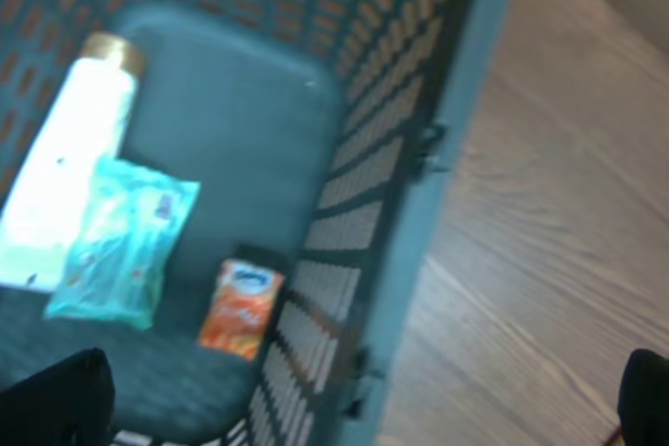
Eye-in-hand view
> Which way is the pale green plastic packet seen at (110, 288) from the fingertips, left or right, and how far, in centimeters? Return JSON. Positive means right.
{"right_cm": -19.6}
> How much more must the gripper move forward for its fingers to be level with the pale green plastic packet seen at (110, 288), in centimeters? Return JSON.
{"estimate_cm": 23.8}
